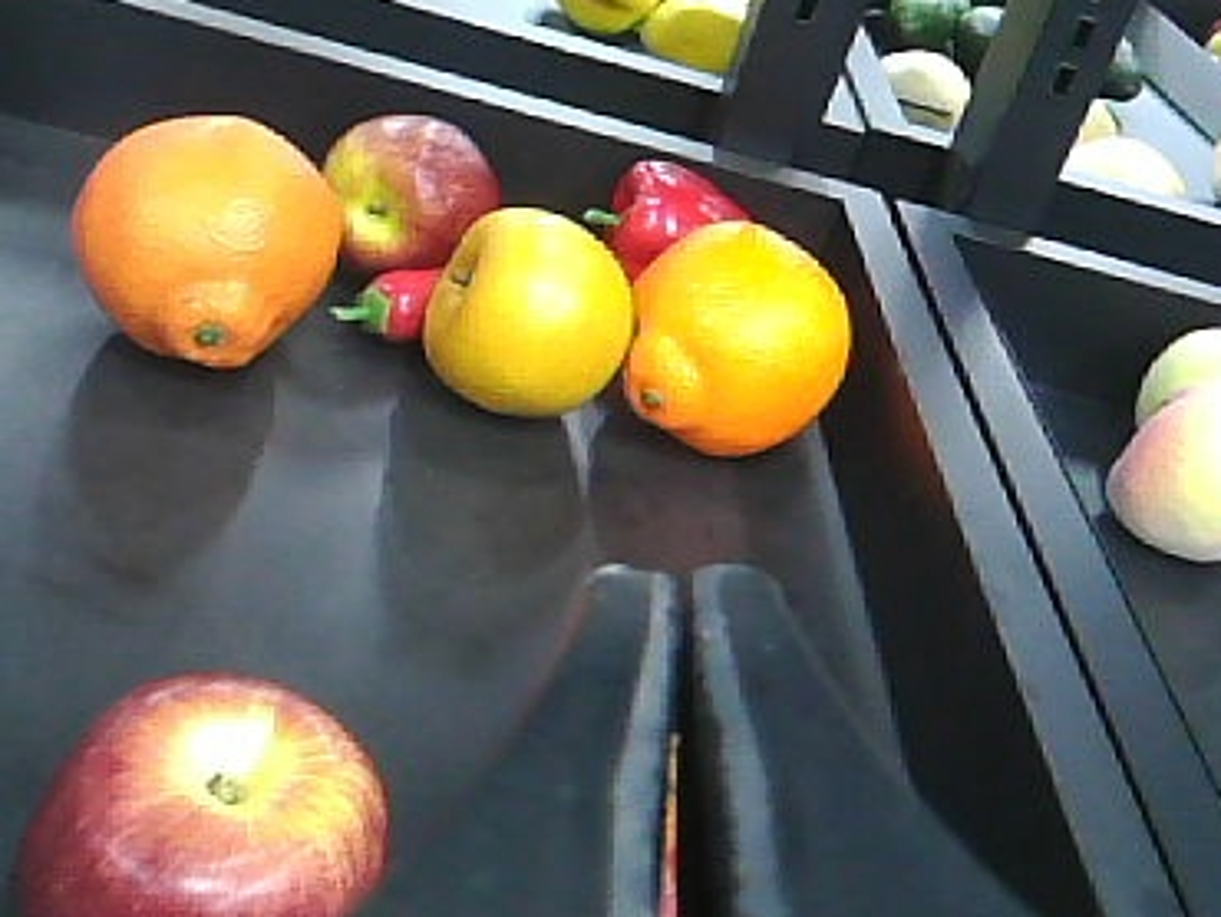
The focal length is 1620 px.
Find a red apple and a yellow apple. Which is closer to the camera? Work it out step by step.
Red apple: at (199, 855), depth ≈ 33.9 cm
Yellow apple: at (526, 305), depth ≈ 62.3 cm
Compare the depths: 33.9 < 62.3
Answer: red apple
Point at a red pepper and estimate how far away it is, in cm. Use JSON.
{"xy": [661, 206], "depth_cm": 74.3}
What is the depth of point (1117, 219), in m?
0.93
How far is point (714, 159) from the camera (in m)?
0.80
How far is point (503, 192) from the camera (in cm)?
78.9
